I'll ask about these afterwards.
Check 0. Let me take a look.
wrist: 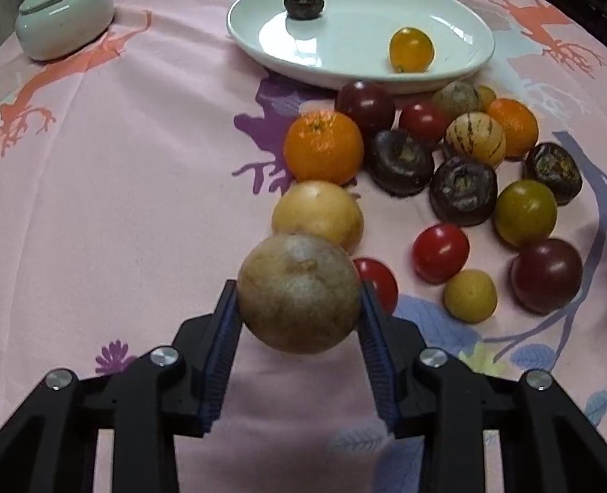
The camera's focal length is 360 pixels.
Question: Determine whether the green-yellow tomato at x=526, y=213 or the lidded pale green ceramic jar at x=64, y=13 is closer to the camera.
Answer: The green-yellow tomato, by the look of it.

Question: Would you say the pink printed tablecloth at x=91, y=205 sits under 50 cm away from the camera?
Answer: yep

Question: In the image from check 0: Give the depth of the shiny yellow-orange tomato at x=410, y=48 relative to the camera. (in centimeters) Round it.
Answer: Somewhere near 24 cm.

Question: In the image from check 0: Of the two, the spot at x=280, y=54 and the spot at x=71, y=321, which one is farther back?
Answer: Looks like the spot at x=280, y=54.

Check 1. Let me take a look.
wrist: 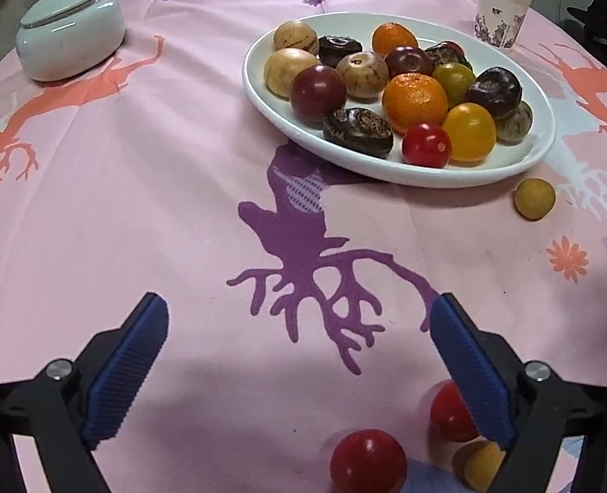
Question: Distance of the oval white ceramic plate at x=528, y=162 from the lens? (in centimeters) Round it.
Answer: 18 cm from the camera.

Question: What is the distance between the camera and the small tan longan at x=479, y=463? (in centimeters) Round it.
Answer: Looks like 12 cm.

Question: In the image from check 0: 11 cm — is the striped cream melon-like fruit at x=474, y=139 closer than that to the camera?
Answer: nope

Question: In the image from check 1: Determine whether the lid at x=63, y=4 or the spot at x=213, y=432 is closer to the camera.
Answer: That's the spot at x=213, y=432.

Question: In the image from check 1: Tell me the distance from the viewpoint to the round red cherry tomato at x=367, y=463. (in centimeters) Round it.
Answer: That's 11 cm.

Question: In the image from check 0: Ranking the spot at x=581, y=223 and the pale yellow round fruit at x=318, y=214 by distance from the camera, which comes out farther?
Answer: The spot at x=581, y=223, I'd say.

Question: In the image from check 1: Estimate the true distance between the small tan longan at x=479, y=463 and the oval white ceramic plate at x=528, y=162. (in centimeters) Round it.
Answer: The distance is about 17 cm.

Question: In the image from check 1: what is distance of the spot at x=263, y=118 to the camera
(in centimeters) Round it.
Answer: Roughly 26 cm.

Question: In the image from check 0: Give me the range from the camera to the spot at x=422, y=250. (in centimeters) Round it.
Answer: The depth is 17 cm.

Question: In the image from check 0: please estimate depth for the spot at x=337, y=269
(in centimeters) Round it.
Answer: 11 cm or so.

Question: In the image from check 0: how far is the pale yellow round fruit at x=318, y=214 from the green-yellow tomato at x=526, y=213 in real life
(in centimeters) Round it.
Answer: About 11 cm.

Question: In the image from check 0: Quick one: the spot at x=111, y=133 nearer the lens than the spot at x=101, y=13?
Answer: yep

